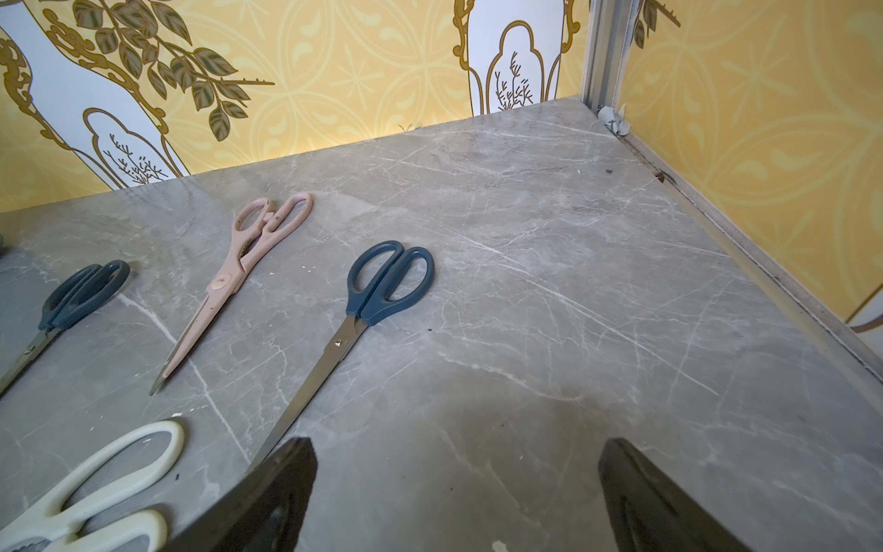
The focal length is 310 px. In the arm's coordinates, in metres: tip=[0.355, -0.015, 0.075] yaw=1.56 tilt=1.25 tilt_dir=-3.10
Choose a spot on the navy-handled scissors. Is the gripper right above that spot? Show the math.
Navy-handled scissors: pixel (84, 292)
Spot straight below the gripper: (475, 509)
Offset right in the picture ≈ -0.353 m
Offset up in the picture ≈ 0.157 m
Picture right, in the arm's axes = (cos(yaw), sin(yaw)) = (cos(1.56), sin(1.56)) = (0.011, 1.000)
Picture up, in the arm's axes = (-sin(yaw), cos(yaw)) = (-1.000, 0.011)
Move = offset right × picture right + offset up × picture up = -0.353 × (0.011, 1.000) + 0.157 × (-1.000, 0.011) = (-0.161, -0.351) m
Goal = tip + move = (0.355, -0.015) + (-0.161, -0.351) = (0.194, -0.366) m
Length of the move = √((-0.161)² + (-0.351)²) = 0.386 m
Lined up (within 0.02 m)? 0.386 ≥ 0.02, so no
